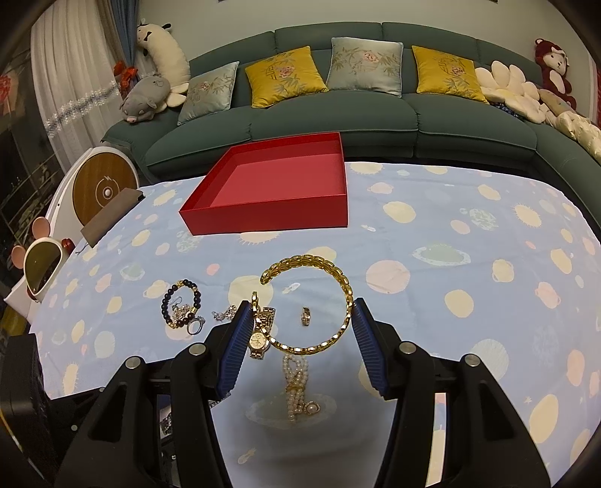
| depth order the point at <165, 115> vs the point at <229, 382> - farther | The point at <165, 115>. |
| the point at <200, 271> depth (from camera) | 28.2 cm. |
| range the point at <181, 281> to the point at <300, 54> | 139.0 cm. |
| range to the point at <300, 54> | 102.0 cm. |
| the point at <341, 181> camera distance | 37.3 cm. |
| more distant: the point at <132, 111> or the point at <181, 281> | The point at <132, 111>. |
